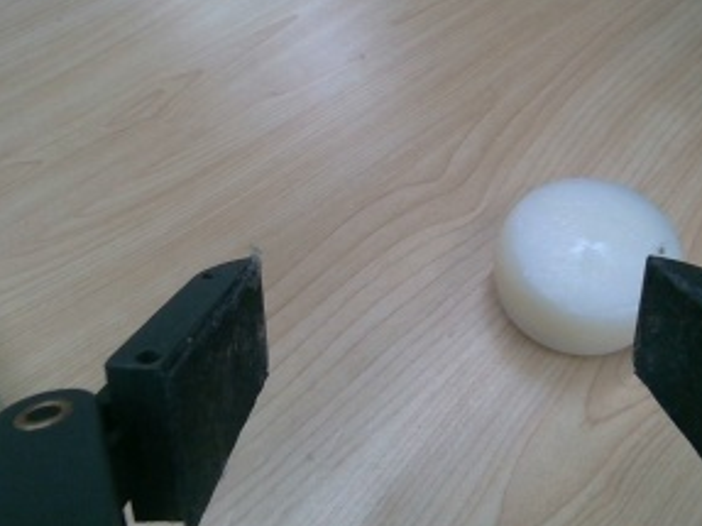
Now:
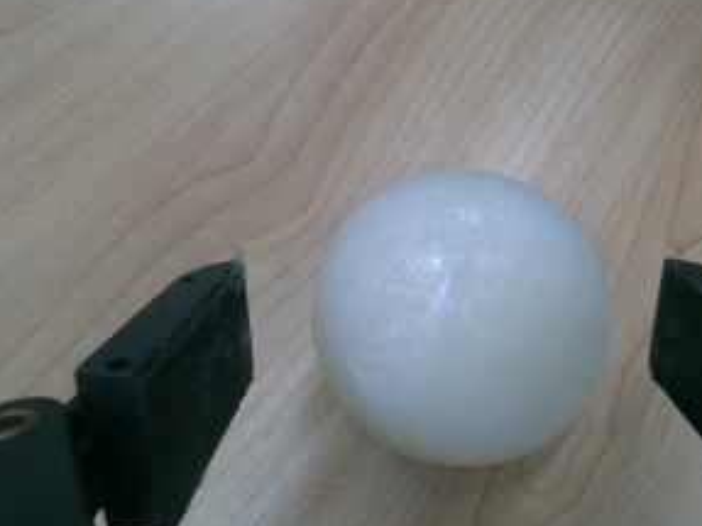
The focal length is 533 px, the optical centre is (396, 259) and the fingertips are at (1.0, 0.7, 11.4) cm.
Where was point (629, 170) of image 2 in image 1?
[689, 204]
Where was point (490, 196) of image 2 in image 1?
[611, 194]
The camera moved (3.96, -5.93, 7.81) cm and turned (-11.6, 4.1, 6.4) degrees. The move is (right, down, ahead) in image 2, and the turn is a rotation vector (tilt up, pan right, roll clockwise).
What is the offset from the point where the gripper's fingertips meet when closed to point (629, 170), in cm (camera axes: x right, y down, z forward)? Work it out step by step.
Match in image 1: (689, 204)
Lens distortion: small
With the camera's turn undone = (689, 204) rotated by (11.6, -4.1, -6.4) degrees = (640, 64)
Disparity in y = 64 − 170 = -106 px
Pixels from centre = 64 − 259 = -195 px
Depth = (focal length × move down − pixels from centre × move ahead) ÷ disparity = (533 × (-5.93) − (-195) × 7.81) ÷ (-106) = (-3160.69 − (-1522.95)) ÷ (-106) = -1637.74 ÷ (-106) = 15.5 cm
Right of the camera = (x − centre x) × depth ÷ focal length = (629 − 396) × 15.5 ÷ 533 = 6.8 cm
Down from the camera = (y − centre y) × depth ÷ focal length = (170 − 259) × 15.5 ÷ 533 = -2.6 cm
Offset = (right, down, depth) − fingertips = (6.8, -2.6, 15.5) − (1.0, 0.7, 11.4) = (5.8, -3.3, 4.1) cm
Would the fingertips close on that exact spot? no
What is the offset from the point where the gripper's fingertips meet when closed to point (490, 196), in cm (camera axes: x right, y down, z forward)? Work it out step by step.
Match in image 1: (611, 194)
Lens distortion: small
With the camera's turn undone = (611, 194) rotated by (11.6, -4.1, -6.4) degrees = (563, 61)
Disparity in y = 61 − 196 = -135 px
Pixels from centre = 61 − 259 = -198 px
Depth = (focal length × move down − pixels from centre × move ahead) ÷ disparity = (533 × (-5.93) − (-198) × 7.81) ÷ (-135) = (-3160.69 − (-1546.38)) ÷ (-135) = -1614.31 ÷ (-135) = 12.0 cm
Right of the camera = (x − centre x) × depth ÷ focal length = (490 − 396) × 12.0 ÷ 533 = 2.1 cm
Down from the camera = (y − centre y) × depth ÷ focal length = (196 − 259) × 12.0 ÷ 533 = -1.4 cm
Offset = (right, down, depth) − fingertips = (2.1, -1.4, 12.0) − (1.0, 0.7, 11.4) = (1.1, -2.1, 0.6) cm
Would the fingertips close on that exact spot? no
